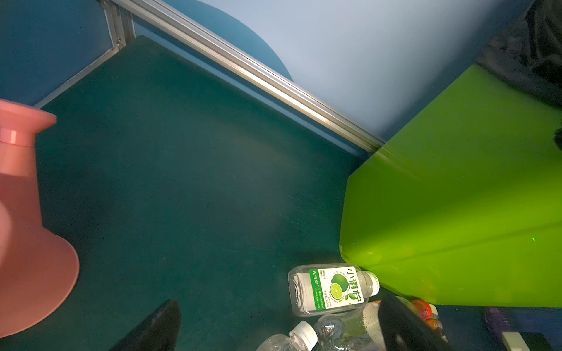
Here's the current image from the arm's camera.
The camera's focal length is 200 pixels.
### How far left or right of the fingertips is the lime-labelled bottle at pixel column 332, row 288 in cm? Roughly is fine.
right 9 cm

### Guess how far the lime-labelled bottle at pixel column 332, row 288 is from the lens. Report lengths in cm. Roughly is fine.
about 30 cm

